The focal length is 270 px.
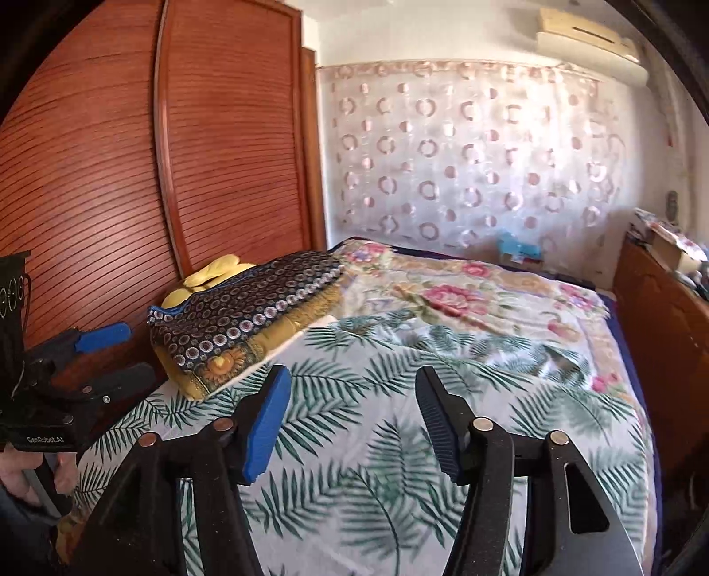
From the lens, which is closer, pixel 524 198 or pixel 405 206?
pixel 524 198

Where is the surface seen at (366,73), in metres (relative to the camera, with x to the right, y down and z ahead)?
(0.115, -1.790, 1.576)

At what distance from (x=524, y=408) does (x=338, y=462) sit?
21.3cm

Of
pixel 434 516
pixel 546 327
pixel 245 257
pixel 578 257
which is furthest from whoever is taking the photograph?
pixel 578 257

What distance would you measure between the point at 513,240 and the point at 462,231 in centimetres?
39.6

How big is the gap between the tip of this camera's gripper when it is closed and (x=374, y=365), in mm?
215

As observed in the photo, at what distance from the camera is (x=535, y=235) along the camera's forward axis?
1594mm

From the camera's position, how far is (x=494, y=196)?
5.372 ft

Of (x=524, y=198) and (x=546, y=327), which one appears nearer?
(x=546, y=327)

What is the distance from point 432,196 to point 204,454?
207.2 centimetres

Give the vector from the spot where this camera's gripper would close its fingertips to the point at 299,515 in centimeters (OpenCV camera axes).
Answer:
(-4.3, 13.5, 4.1)

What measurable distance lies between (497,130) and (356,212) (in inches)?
51.69

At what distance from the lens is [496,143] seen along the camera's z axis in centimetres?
145.1

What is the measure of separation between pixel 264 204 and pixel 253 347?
897 millimetres

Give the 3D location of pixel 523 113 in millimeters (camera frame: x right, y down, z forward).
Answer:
(1169, -1286, 1239)

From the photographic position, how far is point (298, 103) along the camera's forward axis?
3.331ft

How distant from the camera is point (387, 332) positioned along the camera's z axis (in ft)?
2.406

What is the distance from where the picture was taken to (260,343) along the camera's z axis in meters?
0.336

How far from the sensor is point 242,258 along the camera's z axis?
3.320 ft

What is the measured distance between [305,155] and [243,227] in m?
0.495

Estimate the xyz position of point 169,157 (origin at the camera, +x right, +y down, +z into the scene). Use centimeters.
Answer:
(-56.0, -45.0, 61.8)

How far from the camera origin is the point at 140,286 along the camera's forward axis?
67.5 cm

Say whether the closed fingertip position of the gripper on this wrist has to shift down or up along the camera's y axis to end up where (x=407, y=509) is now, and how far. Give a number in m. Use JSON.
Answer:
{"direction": "down", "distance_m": 0.129}

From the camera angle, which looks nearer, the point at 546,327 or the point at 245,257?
the point at 546,327

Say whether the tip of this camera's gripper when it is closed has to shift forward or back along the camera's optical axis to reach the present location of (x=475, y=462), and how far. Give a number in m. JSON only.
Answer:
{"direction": "back", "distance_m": 0.068}

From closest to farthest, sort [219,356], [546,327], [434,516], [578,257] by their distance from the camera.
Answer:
[434,516] < [219,356] < [546,327] < [578,257]

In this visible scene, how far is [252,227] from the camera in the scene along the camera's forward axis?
1.023 metres
